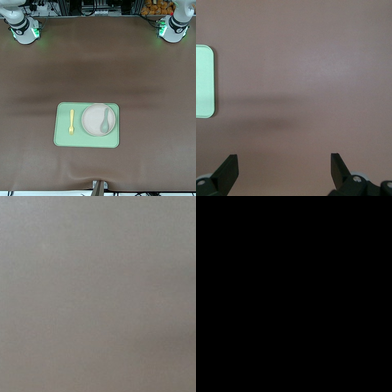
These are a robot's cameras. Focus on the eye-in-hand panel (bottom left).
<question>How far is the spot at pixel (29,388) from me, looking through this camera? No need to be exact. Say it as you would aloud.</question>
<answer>Twenty-five inches.</answer>
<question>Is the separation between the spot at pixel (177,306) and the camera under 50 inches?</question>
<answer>Yes.</answer>
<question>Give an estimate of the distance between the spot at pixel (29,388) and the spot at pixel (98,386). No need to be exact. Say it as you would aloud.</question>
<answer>Four inches.</answer>
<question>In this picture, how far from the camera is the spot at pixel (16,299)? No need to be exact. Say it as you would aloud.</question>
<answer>Twenty-four inches.</answer>
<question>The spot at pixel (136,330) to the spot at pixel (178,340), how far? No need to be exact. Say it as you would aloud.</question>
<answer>Three inches.</answer>
